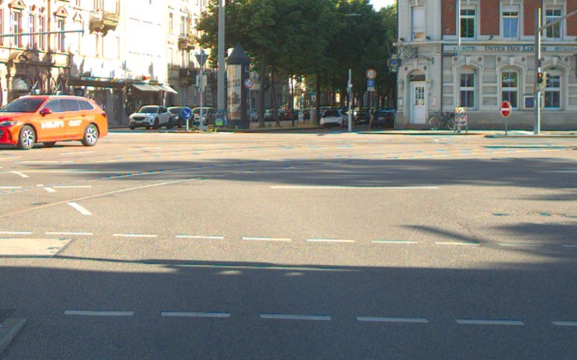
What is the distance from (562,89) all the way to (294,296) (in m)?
53.9

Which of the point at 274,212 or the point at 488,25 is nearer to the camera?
the point at 274,212

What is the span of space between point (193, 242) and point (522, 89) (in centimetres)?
5080

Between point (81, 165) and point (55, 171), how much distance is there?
5.52 ft

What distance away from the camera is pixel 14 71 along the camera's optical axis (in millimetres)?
66313

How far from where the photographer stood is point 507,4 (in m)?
58.3

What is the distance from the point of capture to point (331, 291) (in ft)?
26.3

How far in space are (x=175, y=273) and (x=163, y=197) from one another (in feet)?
20.3

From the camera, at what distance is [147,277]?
841 cm

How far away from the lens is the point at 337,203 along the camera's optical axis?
1450cm

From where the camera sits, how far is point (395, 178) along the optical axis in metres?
18.8

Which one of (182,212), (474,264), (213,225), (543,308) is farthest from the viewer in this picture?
(182,212)

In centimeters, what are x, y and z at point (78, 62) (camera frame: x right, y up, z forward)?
(-1621, 860, 7625)

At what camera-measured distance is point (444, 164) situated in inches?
895

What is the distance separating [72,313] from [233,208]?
6.51 m

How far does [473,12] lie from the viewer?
6397 cm

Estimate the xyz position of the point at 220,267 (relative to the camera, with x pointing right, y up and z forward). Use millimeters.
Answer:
(-607, -740, 8954)

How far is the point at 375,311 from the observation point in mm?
7447

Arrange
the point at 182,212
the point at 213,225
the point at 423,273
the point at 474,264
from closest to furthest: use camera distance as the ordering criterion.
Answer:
1. the point at 423,273
2. the point at 474,264
3. the point at 213,225
4. the point at 182,212

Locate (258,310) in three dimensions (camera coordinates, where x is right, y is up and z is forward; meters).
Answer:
(-0.22, -0.89, 7.25)

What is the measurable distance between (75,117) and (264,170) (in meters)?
10.7

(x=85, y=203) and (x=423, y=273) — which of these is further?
(x=85, y=203)

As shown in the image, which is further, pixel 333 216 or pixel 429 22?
pixel 429 22
